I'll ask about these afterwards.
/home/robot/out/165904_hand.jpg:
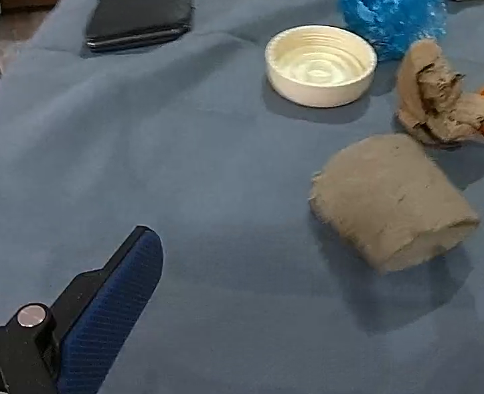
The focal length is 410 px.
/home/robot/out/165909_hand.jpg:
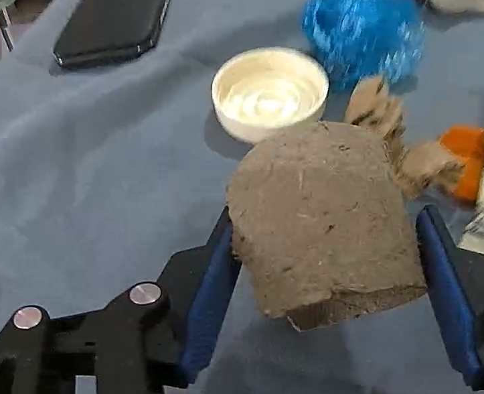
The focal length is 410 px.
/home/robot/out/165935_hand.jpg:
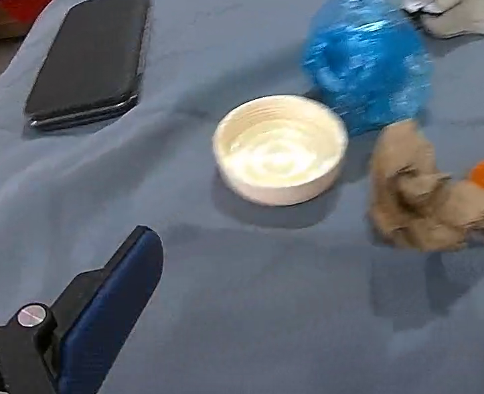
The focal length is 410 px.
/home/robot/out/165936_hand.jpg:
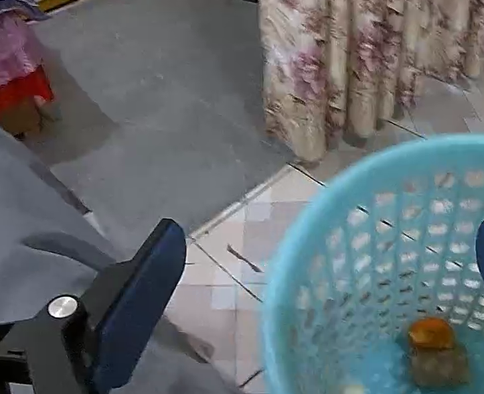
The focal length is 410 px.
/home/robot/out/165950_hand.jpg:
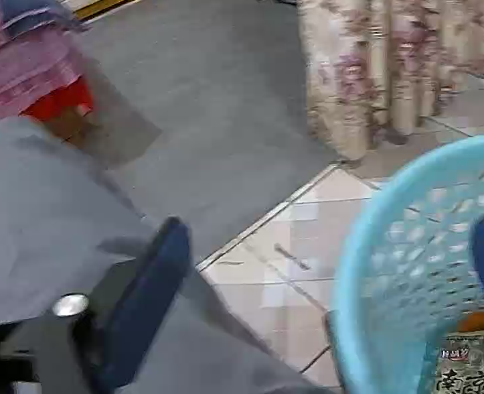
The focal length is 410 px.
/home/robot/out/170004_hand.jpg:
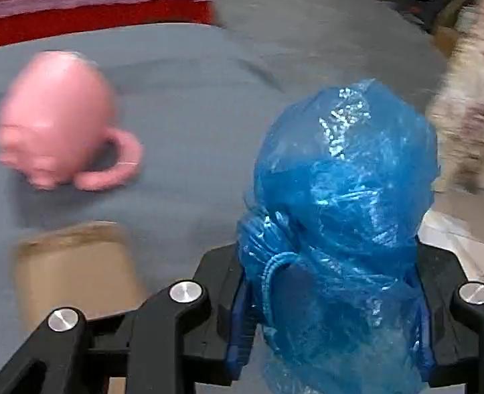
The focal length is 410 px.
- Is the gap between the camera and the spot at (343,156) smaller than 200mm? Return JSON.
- {"answer": true}
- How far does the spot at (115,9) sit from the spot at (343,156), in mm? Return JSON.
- {"answer_mm": 1142}
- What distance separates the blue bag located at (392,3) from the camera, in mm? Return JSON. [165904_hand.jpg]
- {"answer_mm": 213}
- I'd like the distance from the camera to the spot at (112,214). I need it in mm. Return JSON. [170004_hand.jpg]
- {"answer_mm": 267}
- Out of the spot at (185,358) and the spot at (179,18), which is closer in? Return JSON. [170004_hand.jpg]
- {"answer": "spot at (185,358)"}
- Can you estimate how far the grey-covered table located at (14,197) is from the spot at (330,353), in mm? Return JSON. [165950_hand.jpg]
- {"answer_mm": 557}
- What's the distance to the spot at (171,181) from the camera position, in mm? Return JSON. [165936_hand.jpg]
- {"answer_mm": 1010}
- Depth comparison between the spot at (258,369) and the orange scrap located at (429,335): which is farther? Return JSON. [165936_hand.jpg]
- {"answer": "spot at (258,369)"}
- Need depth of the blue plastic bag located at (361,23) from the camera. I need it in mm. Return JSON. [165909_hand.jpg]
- {"answer_mm": 201}
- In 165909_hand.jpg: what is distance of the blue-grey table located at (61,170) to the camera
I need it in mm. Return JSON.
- {"answer_mm": 212}
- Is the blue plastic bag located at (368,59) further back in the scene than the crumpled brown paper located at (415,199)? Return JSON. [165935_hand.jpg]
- {"answer": true}
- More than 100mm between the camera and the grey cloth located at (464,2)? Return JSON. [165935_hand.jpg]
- {"answer": true}
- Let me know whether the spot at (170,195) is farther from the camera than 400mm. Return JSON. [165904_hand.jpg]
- {"answer": false}
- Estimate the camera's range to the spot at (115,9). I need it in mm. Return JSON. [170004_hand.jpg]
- {"answer_mm": 1039}
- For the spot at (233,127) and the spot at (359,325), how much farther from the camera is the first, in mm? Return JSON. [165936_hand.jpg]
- {"answer_mm": 803}
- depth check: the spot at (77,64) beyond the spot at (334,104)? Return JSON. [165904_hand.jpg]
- {"answer": true}
